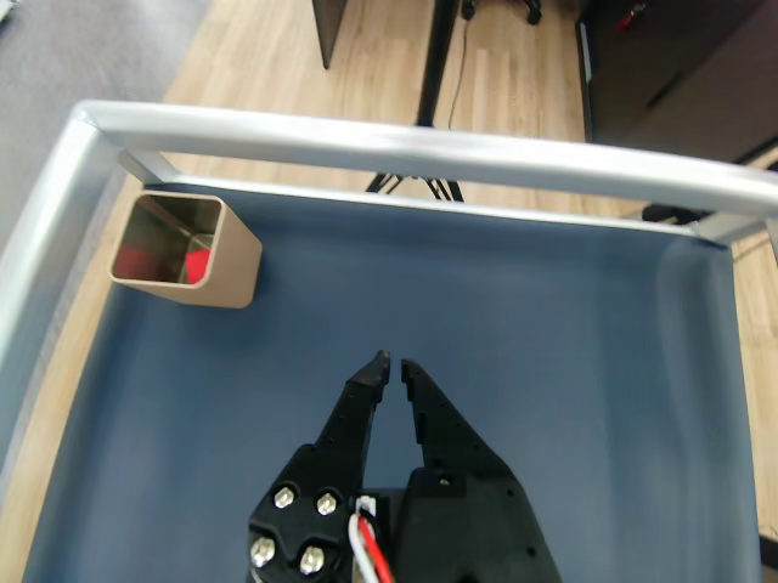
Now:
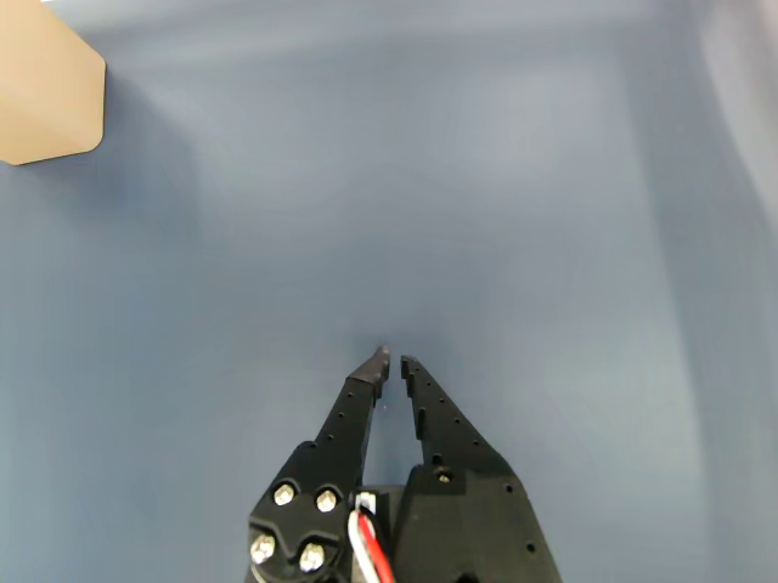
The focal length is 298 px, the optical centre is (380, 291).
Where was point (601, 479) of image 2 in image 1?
out of view
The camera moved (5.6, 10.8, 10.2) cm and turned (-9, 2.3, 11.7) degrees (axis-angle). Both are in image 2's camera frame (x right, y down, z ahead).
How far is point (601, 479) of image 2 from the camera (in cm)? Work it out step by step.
Match in image 1: out of view, so can't triangulate
Estimated depth ~ 14.8 cm
